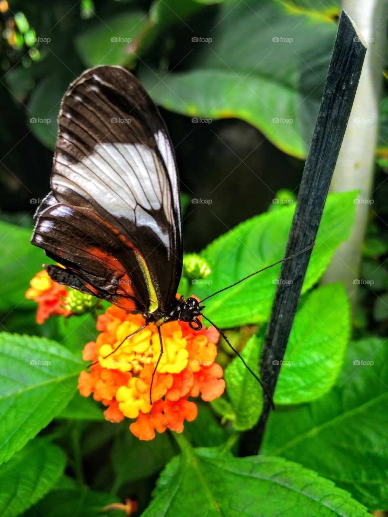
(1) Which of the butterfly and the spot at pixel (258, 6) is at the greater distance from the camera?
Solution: The spot at pixel (258, 6), I'd say.
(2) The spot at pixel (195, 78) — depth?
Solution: Somewhere near 17.3cm.
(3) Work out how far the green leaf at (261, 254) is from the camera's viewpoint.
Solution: 12.9cm, roughly.
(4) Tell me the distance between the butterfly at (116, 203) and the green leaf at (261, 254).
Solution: Roughly 3.2cm in a straight line.
